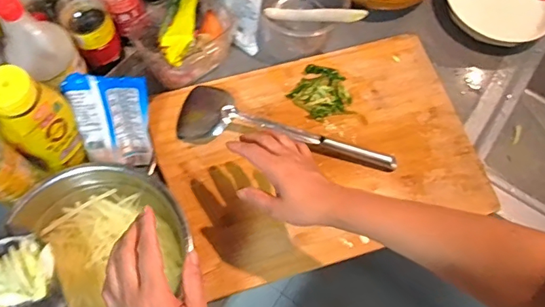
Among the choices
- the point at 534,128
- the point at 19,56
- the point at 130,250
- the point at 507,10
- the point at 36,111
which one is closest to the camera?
the point at 130,250

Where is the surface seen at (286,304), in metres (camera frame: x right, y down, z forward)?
(0.042, 0.445, 1.392)

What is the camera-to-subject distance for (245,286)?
64.8 centimetres

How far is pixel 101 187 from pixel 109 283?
8.16 inches

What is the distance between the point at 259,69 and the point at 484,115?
0.380 meters

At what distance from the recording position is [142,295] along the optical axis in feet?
1.393

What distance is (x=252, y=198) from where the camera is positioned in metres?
0.555

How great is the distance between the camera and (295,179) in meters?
0.524

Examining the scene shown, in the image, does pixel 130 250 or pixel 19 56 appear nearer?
pixel 130 250

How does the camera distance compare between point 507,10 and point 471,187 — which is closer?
point 471,187

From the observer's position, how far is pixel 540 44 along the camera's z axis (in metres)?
0.818

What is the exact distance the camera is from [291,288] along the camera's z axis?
1394 millimetres

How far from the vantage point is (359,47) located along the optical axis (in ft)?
2.543

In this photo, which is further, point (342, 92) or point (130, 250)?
point (342, 92)

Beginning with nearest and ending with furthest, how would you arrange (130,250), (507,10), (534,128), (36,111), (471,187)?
(130,250) < (36,111) < (471,187) < (507,10) < (534,128)

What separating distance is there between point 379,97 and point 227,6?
11.16 inches

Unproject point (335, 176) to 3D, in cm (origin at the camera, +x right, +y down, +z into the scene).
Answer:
(9.3, 3.4, 69.8)

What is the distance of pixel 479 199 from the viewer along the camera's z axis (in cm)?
70.4

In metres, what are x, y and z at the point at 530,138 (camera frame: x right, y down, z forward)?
(0.549, -0.032, 1.002)

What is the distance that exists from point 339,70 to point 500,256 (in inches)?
17.36

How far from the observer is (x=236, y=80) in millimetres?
755

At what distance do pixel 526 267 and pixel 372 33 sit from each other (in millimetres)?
547

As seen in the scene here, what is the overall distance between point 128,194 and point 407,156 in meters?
0.420
